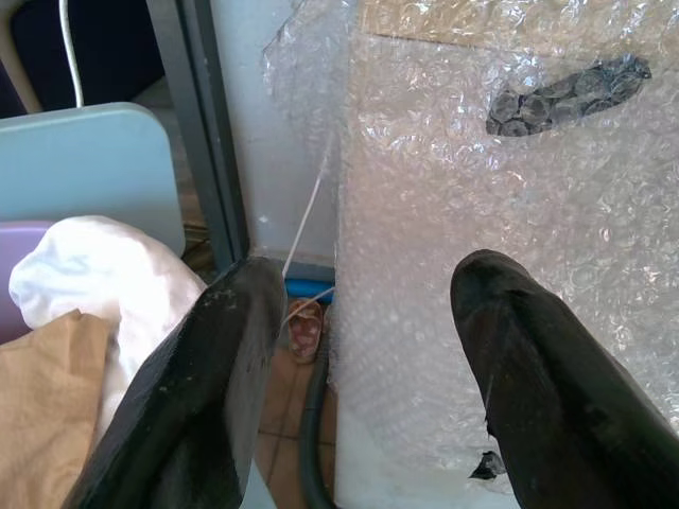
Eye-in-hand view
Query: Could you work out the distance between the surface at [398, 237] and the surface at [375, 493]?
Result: about 0.464 m
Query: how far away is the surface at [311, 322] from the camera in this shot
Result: about 0.939 m
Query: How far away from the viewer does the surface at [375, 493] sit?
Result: about 0.551 m
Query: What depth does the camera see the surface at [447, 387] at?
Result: about 0.254 m
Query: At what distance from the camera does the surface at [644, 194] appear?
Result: about 0.160 m
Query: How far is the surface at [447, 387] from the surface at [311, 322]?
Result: about 0.701 m
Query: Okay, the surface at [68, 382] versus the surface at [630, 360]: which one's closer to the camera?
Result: the surface at [630, 360]
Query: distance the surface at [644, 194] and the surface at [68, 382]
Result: about 0.335 m
